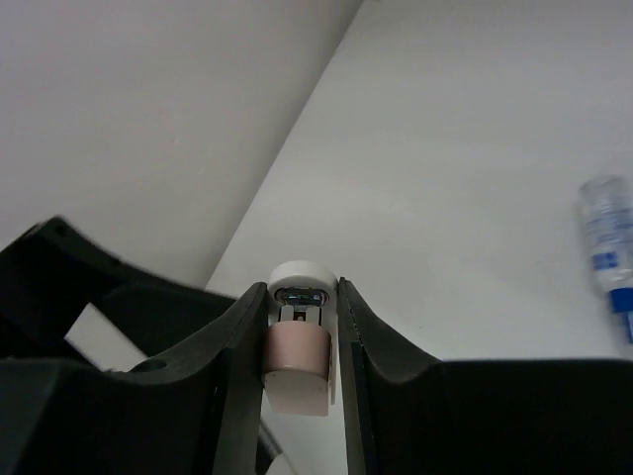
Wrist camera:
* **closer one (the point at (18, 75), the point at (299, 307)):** the point at (299, 307)
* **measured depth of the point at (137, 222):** 27in
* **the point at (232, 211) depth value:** 31in
